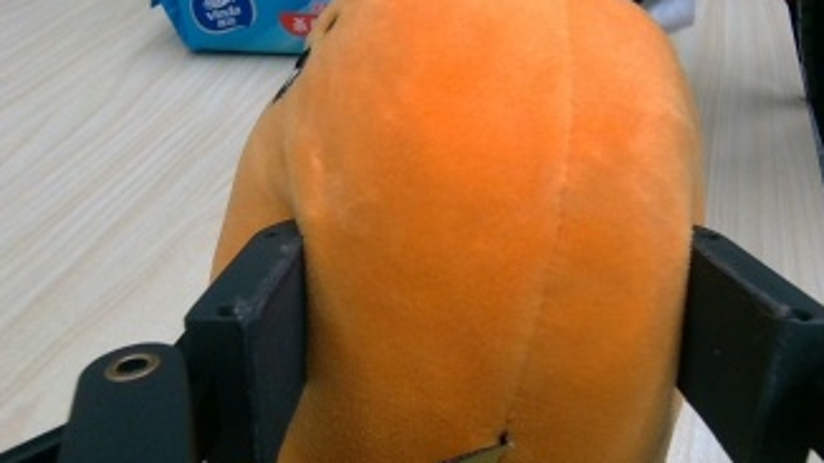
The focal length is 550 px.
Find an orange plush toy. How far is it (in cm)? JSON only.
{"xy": [473, 148], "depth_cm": 7.0}
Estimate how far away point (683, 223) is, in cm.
7.7
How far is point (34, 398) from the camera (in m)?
0.176
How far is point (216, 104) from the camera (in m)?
0.287
